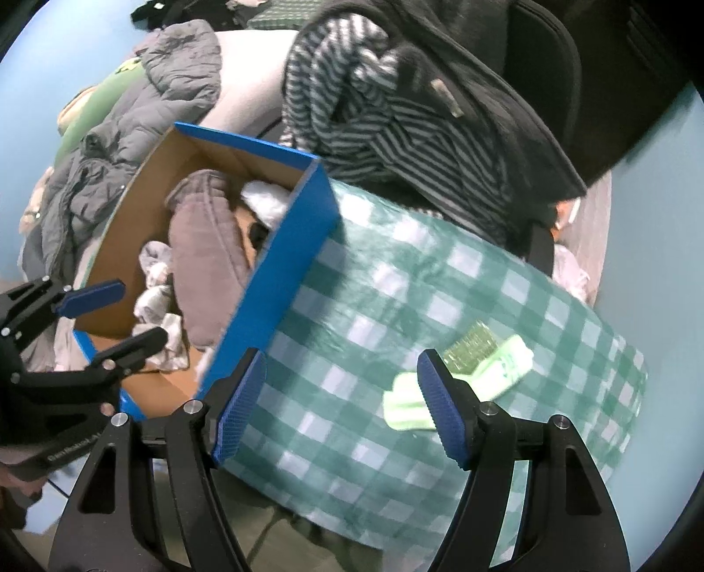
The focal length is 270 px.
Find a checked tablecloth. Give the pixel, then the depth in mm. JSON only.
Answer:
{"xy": [396, 286], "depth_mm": 281}

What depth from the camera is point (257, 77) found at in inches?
28.32

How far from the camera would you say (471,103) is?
275 millimetres

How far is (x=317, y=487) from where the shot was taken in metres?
0.25

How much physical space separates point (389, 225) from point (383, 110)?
24.9cm

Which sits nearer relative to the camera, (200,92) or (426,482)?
(426,482)

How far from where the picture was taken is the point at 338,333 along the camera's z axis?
0.28 m

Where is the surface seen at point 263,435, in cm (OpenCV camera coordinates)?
(-9.0, 17.4, 27.2)

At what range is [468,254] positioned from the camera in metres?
0.28

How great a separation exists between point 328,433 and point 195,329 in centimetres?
19.2

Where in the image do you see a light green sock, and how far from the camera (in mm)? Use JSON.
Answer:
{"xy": [503, 369], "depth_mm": 217}

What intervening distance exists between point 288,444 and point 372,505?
12.6 cm

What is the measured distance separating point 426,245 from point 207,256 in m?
0.24

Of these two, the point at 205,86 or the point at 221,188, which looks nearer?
the point at 221,188

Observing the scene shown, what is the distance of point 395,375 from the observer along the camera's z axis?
265 millimetres

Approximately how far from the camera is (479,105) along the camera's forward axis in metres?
0.27

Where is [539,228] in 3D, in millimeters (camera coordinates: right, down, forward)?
(315, -89, 340)

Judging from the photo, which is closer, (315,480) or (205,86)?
(315,480)

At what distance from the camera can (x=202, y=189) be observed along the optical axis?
27.8 centimetres
